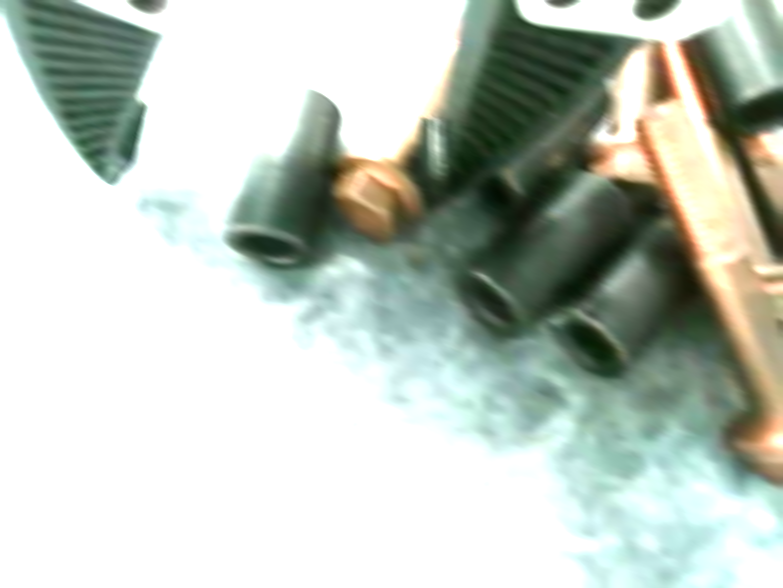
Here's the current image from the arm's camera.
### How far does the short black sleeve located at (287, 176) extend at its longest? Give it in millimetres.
about 36 mm

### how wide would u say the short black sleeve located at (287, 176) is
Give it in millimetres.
about 17 mm

